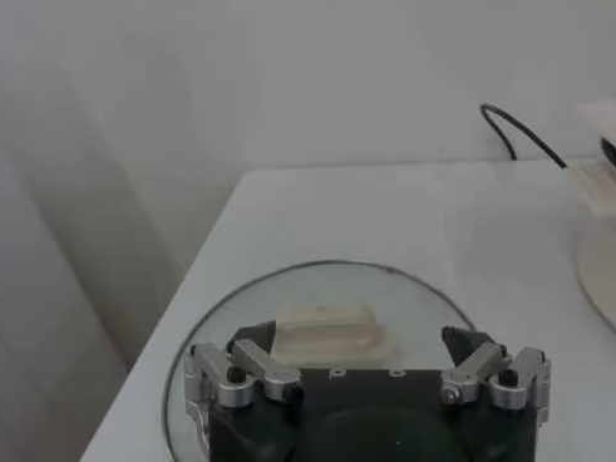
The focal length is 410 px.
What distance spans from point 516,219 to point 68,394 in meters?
0.74

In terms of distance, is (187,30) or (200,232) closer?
(187,30)

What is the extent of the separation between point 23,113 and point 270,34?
0.43 meters

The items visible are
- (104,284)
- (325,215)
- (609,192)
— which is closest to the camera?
(609,192)

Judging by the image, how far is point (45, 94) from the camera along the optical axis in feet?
2.21

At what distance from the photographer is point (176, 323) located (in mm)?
435

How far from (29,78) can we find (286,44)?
402 millimetres

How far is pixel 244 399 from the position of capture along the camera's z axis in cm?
14.8

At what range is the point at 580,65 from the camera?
22.53 inches

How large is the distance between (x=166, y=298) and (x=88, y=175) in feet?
0.97

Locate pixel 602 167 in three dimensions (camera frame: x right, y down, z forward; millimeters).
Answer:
(263, -56, 347)

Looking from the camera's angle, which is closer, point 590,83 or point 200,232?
point 590,83

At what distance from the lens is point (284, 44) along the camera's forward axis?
1.974 ft

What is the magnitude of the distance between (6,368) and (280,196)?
444 millimetres

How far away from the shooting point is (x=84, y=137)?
0.71m

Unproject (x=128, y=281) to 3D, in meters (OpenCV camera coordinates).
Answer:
(-0.372, 0.106, 0.885)

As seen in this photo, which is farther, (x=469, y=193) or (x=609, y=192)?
(x=469, y=193)

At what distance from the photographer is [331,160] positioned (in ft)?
2.28

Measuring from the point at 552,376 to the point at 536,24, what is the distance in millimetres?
476

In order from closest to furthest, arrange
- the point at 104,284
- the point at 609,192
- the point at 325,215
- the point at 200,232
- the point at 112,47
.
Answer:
the point at 609,192, the point at 325,215, the point at 112,47, the point at 200,232, the point at 104,284

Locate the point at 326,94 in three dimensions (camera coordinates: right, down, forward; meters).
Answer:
(0.030, -0.209, 0.636)

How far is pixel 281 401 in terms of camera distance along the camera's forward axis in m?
0.15

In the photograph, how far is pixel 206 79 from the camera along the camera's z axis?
2.101 feet
